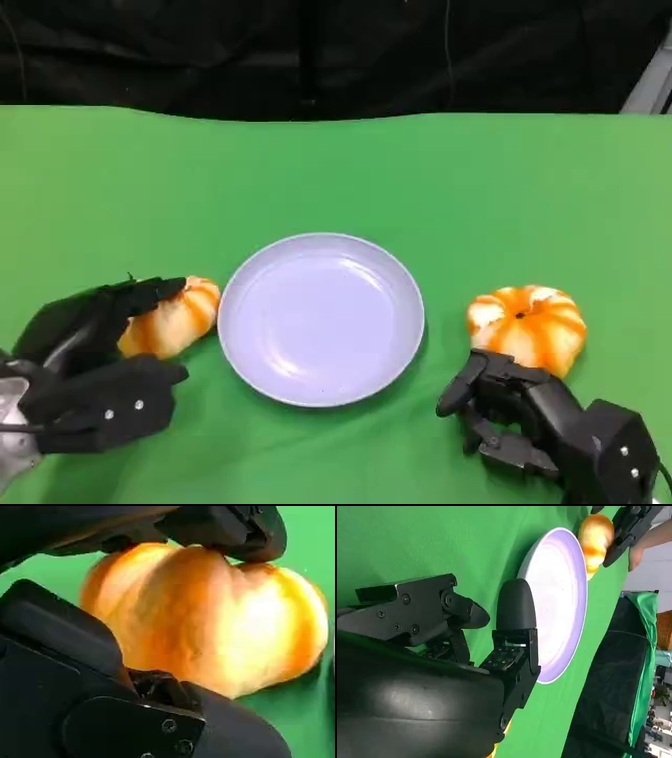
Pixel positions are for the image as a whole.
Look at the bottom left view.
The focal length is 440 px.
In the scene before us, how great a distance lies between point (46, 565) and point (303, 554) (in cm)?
15.8

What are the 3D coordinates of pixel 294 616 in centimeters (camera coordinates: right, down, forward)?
(4.7, -0.6, 15.7)

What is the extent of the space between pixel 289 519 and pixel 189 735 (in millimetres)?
254

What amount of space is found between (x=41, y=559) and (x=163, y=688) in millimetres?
168

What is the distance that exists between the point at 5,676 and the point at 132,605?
0.227 feet

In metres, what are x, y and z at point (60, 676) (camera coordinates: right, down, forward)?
(-0.021, 0.009, 0.086)

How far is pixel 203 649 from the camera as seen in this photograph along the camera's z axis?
138 mm

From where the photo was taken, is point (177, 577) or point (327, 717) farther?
point (327, 717)

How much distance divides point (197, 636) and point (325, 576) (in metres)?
0.151

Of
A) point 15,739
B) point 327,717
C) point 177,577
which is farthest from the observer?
point 327,717

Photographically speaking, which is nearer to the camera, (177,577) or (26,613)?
(26,613)

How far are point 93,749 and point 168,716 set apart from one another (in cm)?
1.6

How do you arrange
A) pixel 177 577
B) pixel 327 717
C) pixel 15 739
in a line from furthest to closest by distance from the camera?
pixel 327 717 > pixel 177 577 > pixel 15 739

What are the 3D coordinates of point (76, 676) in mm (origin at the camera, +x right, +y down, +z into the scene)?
(-18, 9, 87)

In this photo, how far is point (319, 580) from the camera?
252 millimetres

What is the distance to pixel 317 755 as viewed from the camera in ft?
0.527

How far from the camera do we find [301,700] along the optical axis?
180 mm

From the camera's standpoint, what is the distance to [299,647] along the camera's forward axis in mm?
161

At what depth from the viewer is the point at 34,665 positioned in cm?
8.4

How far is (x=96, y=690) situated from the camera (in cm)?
8.8

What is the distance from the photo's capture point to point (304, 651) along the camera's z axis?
0.163m

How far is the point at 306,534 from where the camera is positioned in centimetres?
29.5
